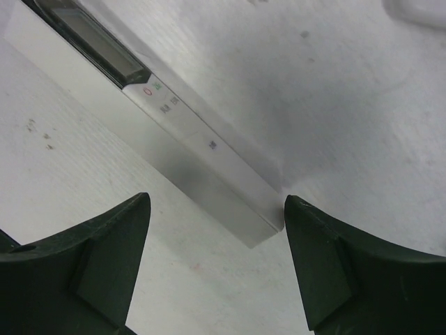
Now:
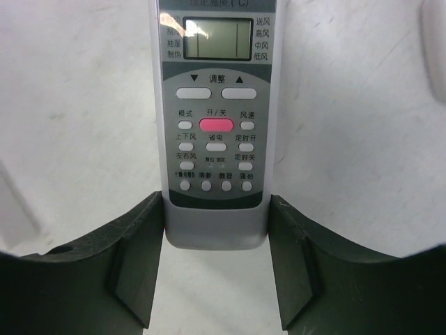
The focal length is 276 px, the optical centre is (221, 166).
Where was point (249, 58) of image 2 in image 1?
moved
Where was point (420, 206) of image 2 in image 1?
out of view
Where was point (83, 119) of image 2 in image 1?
out of view
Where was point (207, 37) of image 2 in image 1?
out of view
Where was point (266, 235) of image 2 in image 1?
on the gripper
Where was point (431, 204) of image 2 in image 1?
out of view
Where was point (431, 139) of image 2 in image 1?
out of view
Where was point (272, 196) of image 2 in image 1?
on the gripper
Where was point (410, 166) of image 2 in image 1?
out of view
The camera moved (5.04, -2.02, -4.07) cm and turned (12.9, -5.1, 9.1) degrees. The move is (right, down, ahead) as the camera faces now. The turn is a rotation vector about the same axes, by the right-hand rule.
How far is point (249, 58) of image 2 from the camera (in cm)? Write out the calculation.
Match in image 1: it moved, so can't triangulate
Depth ≈ 11.0 cm
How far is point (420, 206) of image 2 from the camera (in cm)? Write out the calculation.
Match in image 1: out of view, so can't triangulate
Depth ≈ 15.3 cm
